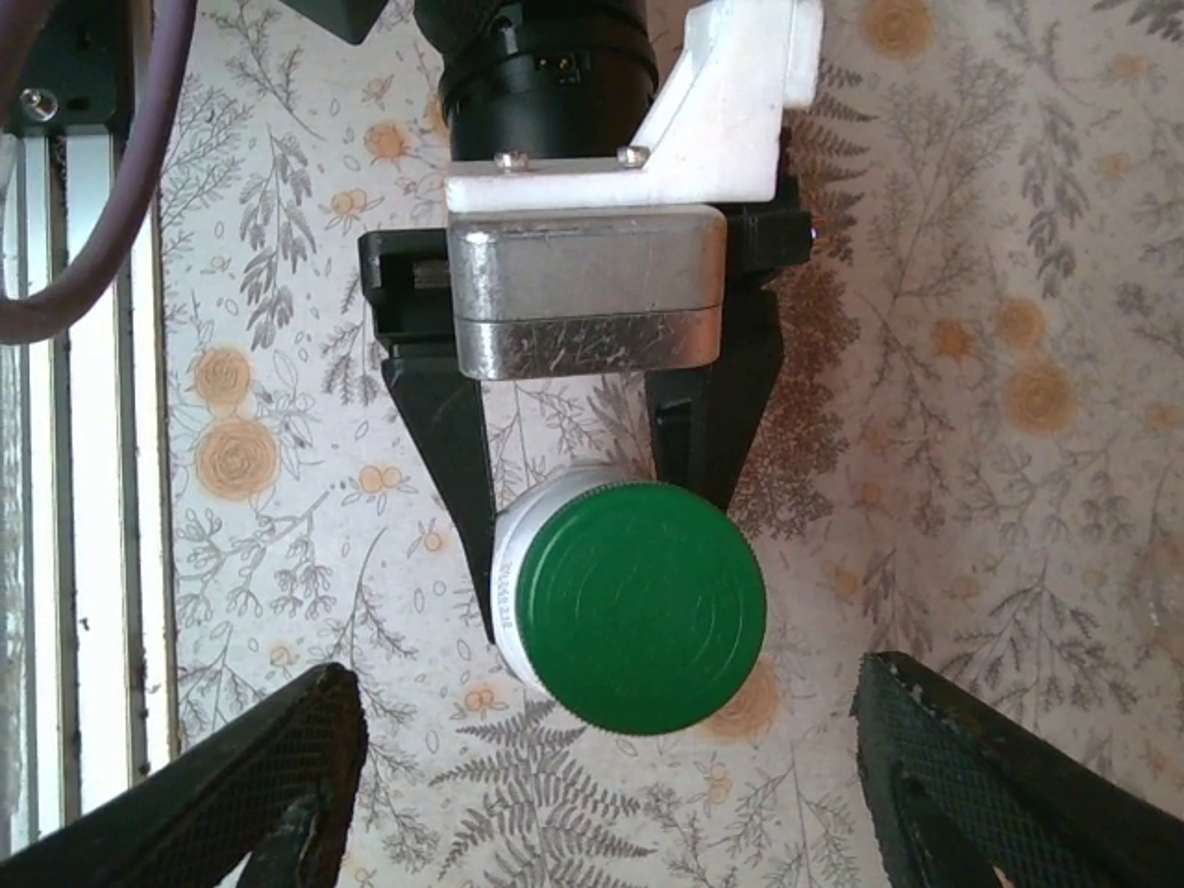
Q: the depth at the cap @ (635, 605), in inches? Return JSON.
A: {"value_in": 4.4}
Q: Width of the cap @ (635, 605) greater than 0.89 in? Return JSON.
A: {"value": true}
